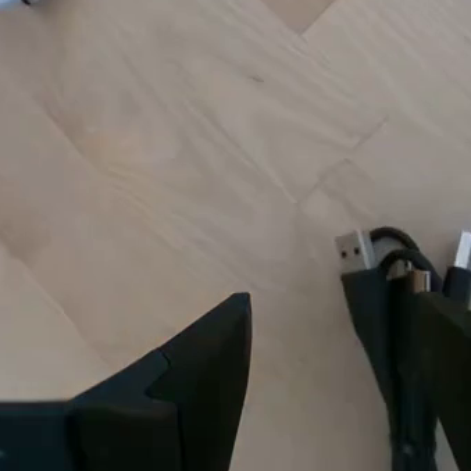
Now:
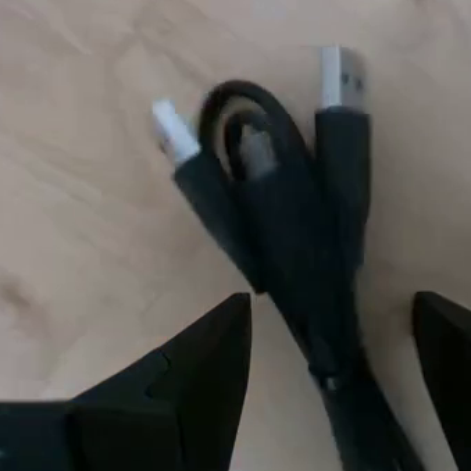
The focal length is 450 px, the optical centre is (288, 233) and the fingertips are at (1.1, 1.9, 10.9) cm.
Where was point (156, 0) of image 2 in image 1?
[337, 165]
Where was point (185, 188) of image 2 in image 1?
[346, 288]
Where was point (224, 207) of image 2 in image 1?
[380, 316]
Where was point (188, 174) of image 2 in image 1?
[354, 279]
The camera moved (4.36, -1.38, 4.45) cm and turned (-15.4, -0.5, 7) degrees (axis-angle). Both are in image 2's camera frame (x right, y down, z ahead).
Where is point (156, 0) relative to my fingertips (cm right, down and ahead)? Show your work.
In image 1: (337, 165)
Lens distortion: small
Without the rotation = (337, 165) rotated by (15.4, 0.5, -7) degrees = (328, 26)
Parallax in x = 328 − 156 = 172 px
Pixels from centre = 328 − 288 = 40 px
Depth = (focal length × move right − pixels from centre × move ahead) ÷ parallax = (450 × 4.36 − 40 × 4.45) ÷ 172 = (1962 − 178) ÷ 172 = 1784 ÷ 172 = 10.4 cm
Right of the camera = (x − centre x) × depth ÷ focal length = (156 − 288) × 10.4 ÷ 450 = -3.1 cm
Down from the camera = (y − centre y) × depth ÷ focal length = (0 − 233) × 10.4 ÷ 450 = -5.4 cm
From the fingertips = (right, down, depth) − fingertips = (-3.1, -5.4, 10.4) − (1.1, 1.9, 10.9) = (-4.2, -7.3, -0.5) cm
Would closing now pinch that exact spot? no
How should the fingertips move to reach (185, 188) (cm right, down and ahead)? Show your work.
In image 1: (346, 288)
Lens distortion: small
Without the rotation = (346, 288) rotated by (15.4, 0.5, -7) degrees = (349, 159)
Parallax in x = 349 − 185 = 164 px
Pixels from centre = 349 − 288 = 61 px
Depth = (focal length × move right − pixels from centre × move ahead) ÷ parallax = (450 × 4.36 − 61 × 4.45) ÷ 164 = (1962 − 271.45) ÷ 164 = 1690.55 ÷ 164 = 10.3 cm
Right of the camera = (x − centre x) × depth ÷ focal length = (185 − 288) × 10.3 ÷ 450 = -2.4 cm
Down from the camera = (y − centre y) × depth ÷ focal length = (188 − 233) × 10.3 ÷ 450 = -1.0 cm
From the fingertips = (right, down, depth) − fingertips = (-2.4, -1.0, 10.3) − (1.1, 1.9, 10.9) = (-3.5, -2.9, -0.6) cm
Would closing now pinch that exact spot? no
